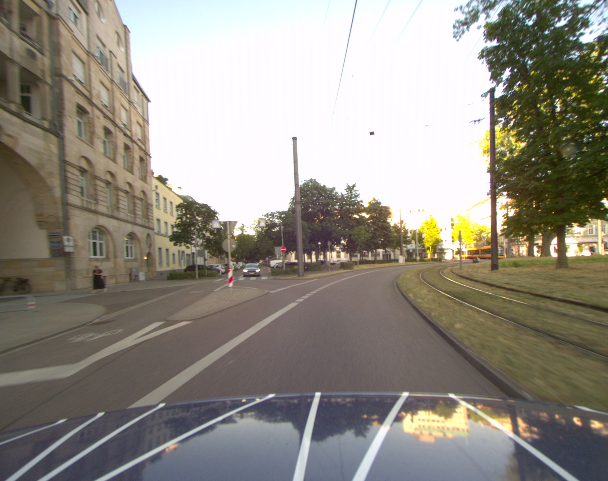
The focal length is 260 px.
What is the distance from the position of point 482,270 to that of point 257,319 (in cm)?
1729

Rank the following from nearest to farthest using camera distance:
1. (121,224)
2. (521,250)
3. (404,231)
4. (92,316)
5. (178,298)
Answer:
(92,316) → (178,298) → (121,224) → (404,231) → (521,250)

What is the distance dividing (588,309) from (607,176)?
11613mm

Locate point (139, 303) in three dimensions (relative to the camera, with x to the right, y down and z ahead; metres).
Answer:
(-7.29, 2.81, 11.81)

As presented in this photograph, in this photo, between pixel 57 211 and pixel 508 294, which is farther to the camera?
pixel 57 211

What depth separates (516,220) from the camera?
12980 millimetres

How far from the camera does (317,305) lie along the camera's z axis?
893cm

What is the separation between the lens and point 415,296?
367 inches

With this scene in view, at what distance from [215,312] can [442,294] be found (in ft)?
27.2

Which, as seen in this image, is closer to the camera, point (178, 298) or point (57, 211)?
point (178, 298)

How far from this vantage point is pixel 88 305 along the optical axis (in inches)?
460

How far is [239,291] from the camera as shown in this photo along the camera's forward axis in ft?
43.6

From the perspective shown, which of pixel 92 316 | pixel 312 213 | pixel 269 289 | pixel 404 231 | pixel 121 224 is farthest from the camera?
pixel 404 231

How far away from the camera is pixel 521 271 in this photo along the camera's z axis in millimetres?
14127

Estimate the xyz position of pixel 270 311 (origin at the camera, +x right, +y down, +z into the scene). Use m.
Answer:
(-1.03, 2.28, 8.21)

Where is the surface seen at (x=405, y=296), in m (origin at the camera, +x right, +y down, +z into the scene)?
(3.88, 2.13, 9.53)

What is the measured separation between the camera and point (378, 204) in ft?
152

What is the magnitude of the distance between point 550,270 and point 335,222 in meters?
27.2

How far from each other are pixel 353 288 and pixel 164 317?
875 cm

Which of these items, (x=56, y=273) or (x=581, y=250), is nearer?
(x=56, y=273)

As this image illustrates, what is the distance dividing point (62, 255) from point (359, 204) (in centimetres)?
3359

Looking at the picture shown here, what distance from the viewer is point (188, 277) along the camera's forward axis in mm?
27841

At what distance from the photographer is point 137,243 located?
1041 inches
